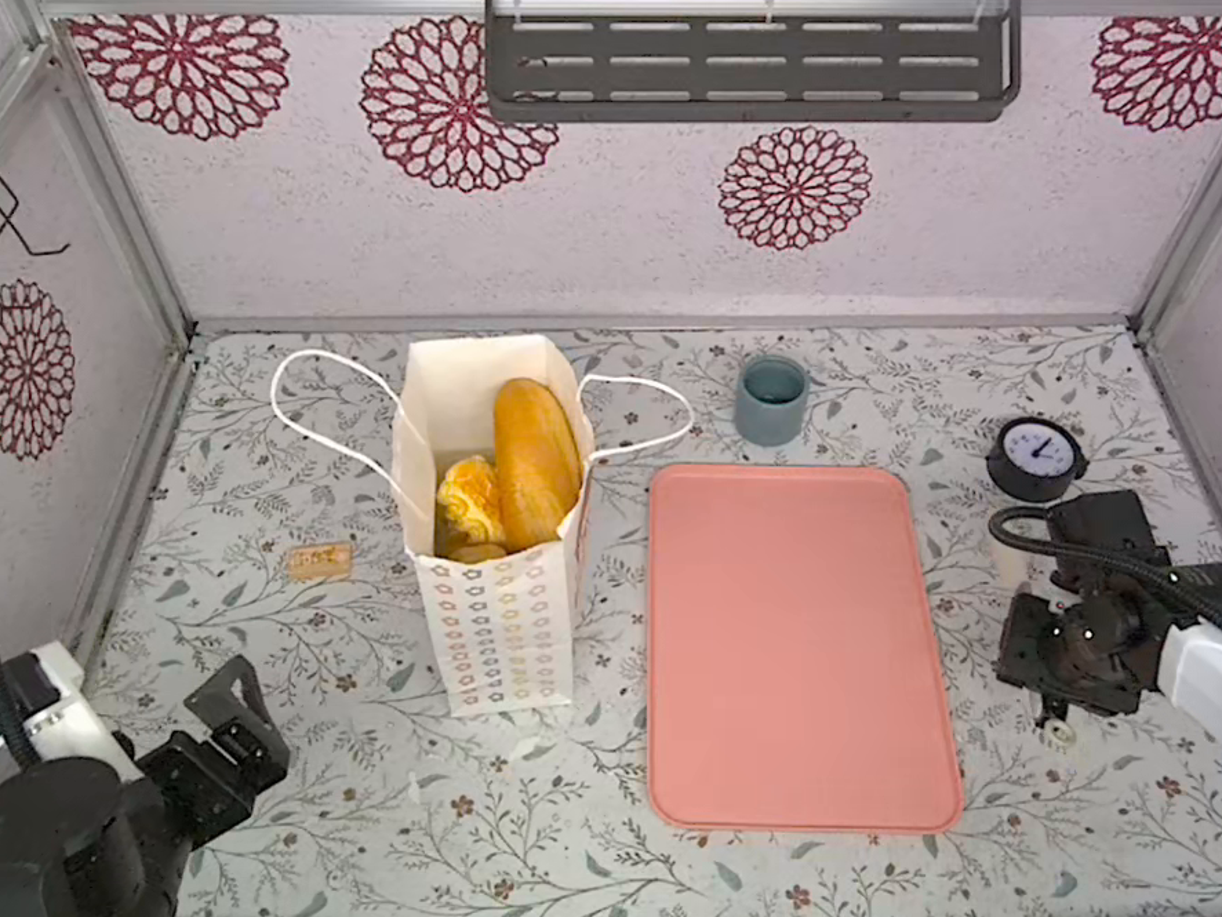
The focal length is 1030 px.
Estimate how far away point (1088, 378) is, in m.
1.195
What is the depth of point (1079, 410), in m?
1.161
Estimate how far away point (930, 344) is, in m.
1.233
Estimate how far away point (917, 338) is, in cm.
123.7
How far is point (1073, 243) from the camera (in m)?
1.212
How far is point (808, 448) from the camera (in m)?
1.128
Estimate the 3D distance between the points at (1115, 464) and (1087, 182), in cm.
31.4
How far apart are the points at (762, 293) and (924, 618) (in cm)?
46.7
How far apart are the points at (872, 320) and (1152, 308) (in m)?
0.335
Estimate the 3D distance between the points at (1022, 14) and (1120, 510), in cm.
48.3
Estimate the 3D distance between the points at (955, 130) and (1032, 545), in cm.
57.1
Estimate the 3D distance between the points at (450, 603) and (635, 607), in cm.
28.0
